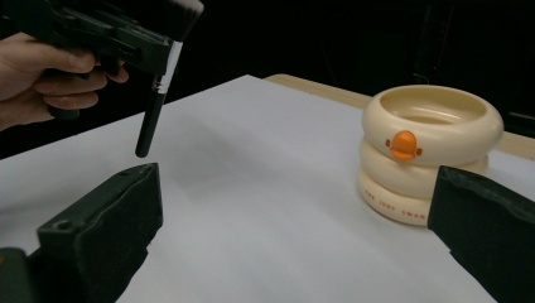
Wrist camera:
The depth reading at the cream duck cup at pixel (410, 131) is twenty centimetres.
